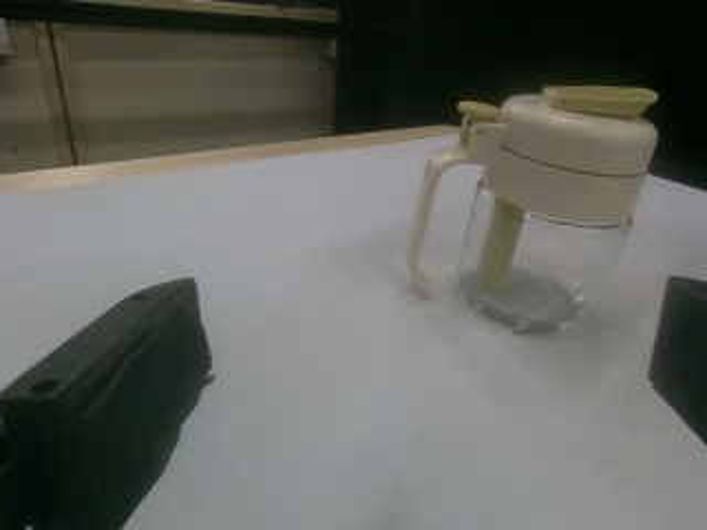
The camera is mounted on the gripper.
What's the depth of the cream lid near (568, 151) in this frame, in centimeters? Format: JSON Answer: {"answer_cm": 21.1}
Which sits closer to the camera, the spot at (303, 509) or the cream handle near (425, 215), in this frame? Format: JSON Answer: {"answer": "spot at (303, 509)"}
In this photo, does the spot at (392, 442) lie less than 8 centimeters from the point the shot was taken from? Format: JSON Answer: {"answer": false}
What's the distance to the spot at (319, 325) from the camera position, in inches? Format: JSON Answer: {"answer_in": 10.0}
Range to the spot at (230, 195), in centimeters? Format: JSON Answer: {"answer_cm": 38.4}
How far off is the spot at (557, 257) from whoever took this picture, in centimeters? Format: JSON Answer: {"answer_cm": 23.8}
